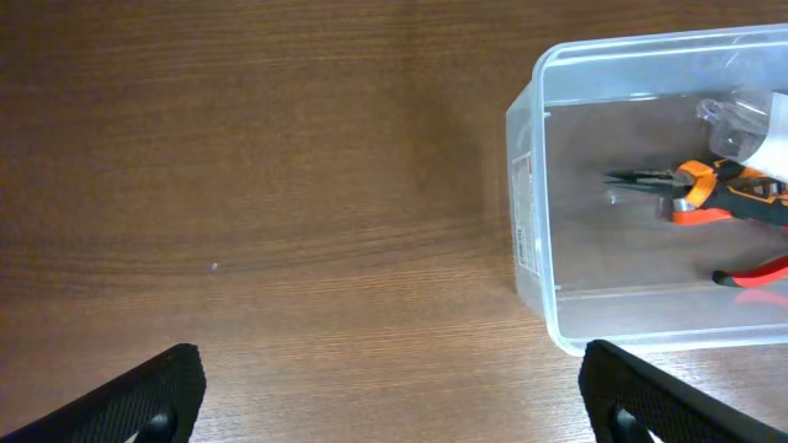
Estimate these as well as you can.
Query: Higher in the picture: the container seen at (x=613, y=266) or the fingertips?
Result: The container seen at (x=613, y=266).
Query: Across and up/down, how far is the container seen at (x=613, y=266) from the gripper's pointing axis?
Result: Right by 18 centimeters / down by 11 centimeters.
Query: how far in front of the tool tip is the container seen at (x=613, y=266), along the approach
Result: Around 21 centimeters.
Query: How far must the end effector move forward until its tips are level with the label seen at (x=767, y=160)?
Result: Around 20 centimeters.
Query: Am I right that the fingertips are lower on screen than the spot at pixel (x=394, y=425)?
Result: No.
